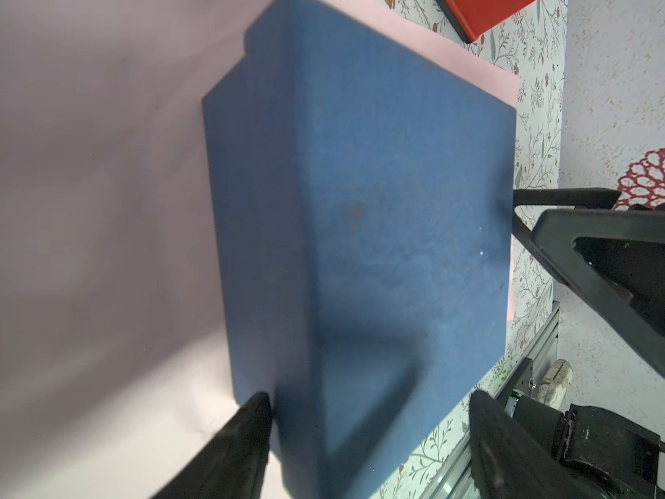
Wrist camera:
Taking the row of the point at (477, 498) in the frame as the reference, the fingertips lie above it.
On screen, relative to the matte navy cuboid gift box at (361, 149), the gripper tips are lower.
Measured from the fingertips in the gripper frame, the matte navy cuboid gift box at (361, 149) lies 0.2 centimetres left, 7.6 centimetres up and 1.4 centimetres forward.
